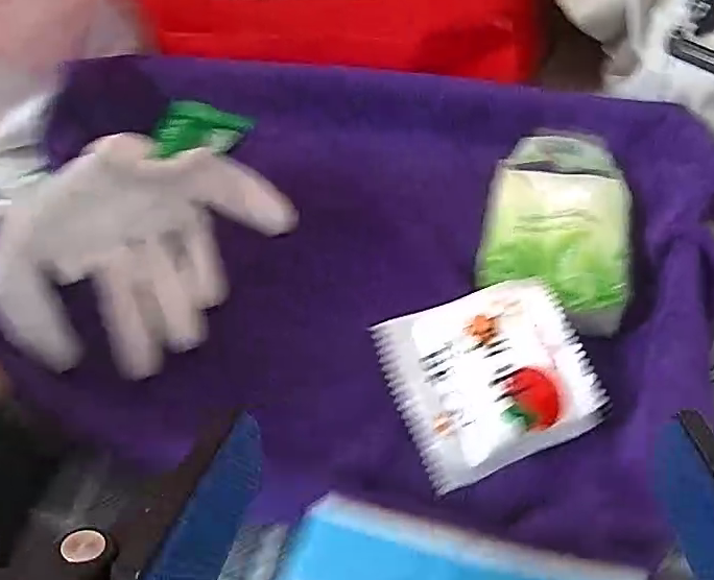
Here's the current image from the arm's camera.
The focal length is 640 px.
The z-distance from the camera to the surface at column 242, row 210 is 296 millimetres.
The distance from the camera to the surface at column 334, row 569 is 154 millimetres.
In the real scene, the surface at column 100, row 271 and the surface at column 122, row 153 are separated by 51 millimetres, point to point.
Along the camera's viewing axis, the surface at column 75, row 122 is 336 millimetres out.
